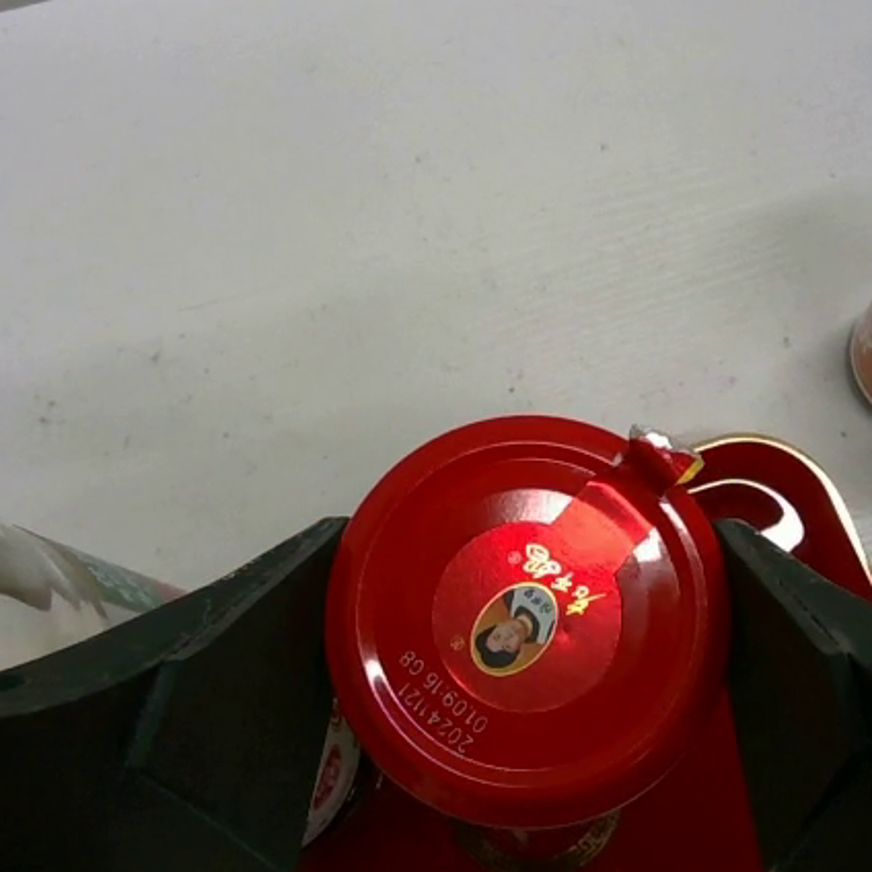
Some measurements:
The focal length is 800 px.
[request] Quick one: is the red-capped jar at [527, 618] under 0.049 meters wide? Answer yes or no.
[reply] No
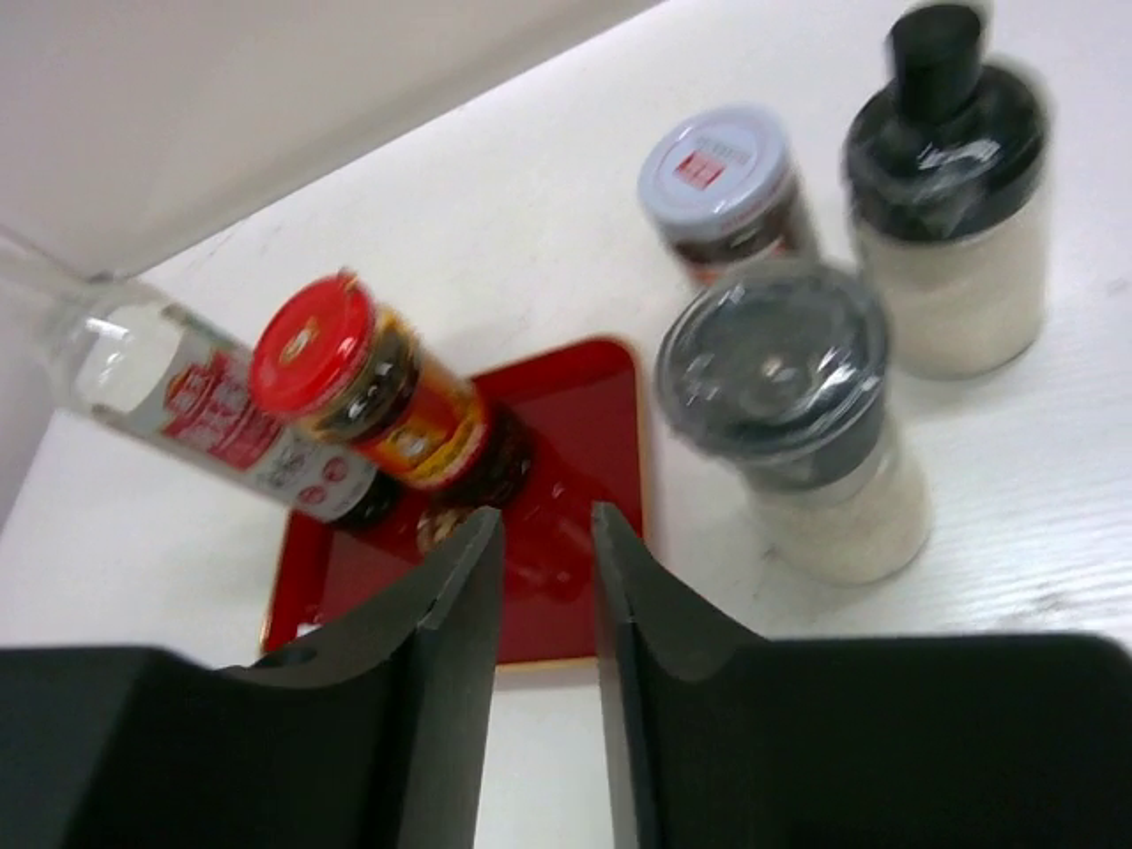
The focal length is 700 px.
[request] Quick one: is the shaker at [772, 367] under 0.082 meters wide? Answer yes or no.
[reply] Yes
